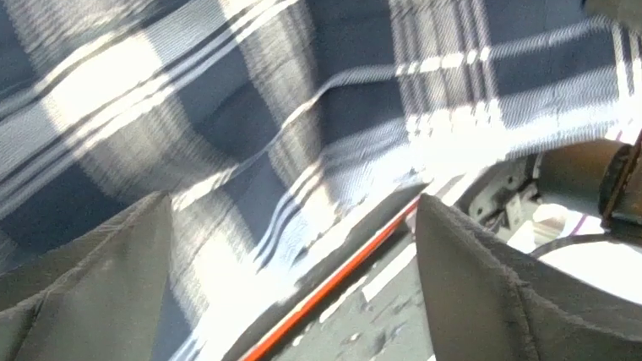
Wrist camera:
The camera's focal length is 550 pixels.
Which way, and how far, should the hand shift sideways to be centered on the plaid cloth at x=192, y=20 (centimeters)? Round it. 4 centimeters left.
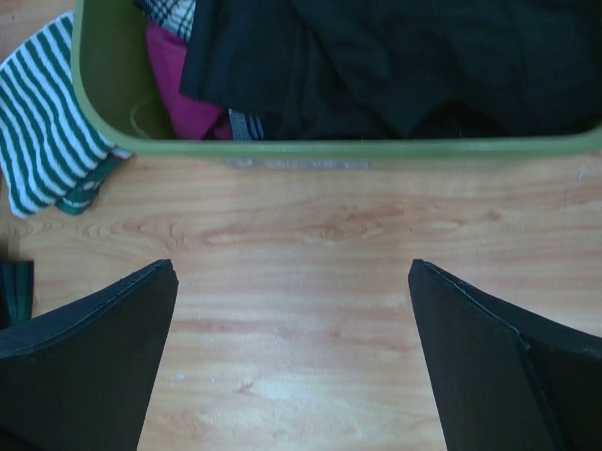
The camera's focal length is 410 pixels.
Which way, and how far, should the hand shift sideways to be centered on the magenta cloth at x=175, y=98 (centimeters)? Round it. 9 centimeters left.
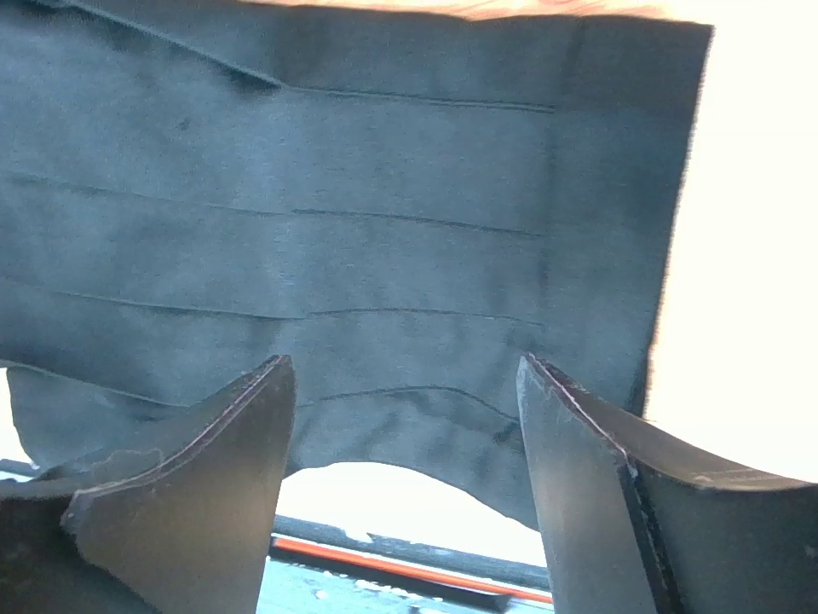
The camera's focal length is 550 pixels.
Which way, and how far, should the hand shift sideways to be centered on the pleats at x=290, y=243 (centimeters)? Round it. 5 centimeters left.
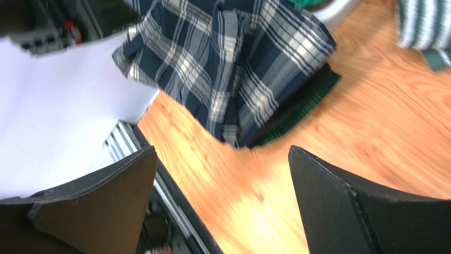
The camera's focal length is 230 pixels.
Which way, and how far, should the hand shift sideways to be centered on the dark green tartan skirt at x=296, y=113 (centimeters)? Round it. 12 centimeters right.
